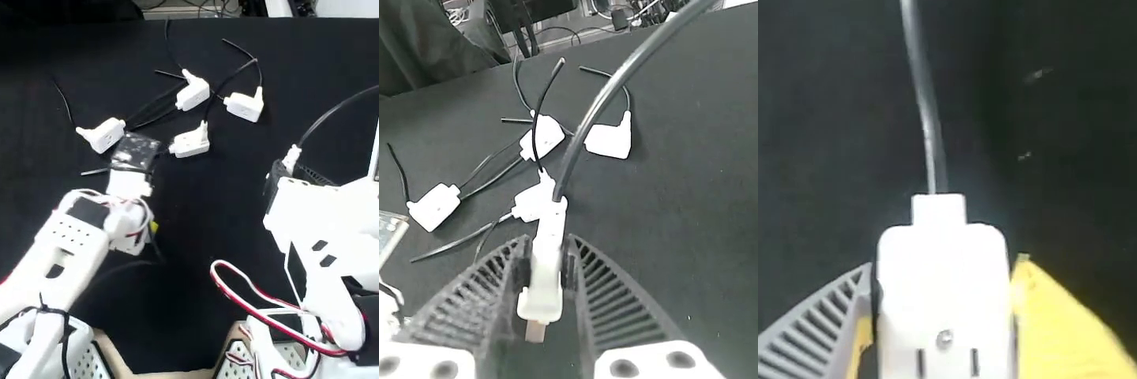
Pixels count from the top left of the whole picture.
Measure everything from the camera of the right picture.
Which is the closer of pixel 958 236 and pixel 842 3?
pixel 958 236

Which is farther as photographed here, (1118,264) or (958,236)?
(1118,264)

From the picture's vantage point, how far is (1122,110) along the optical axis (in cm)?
16.2

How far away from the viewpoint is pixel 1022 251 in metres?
0.162

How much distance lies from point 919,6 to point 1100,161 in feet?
0.244

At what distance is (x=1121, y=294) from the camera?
0.167 meters

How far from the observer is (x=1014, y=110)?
158 millimetres

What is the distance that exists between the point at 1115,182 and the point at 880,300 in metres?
0.089

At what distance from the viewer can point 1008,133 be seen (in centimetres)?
15.9

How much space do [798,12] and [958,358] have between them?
110mm

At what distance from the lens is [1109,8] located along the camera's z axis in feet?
0.520

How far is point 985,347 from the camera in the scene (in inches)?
4.62

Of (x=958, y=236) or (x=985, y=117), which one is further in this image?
(x=985, y=117)

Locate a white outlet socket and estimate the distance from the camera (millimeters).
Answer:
(948,318), 118 millimeters

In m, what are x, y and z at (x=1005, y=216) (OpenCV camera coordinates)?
(0.018, 0.009, 0.161)

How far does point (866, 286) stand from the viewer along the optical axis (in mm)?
113

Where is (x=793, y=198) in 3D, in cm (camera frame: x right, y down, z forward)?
(-4.9, 0.3, 15.4)
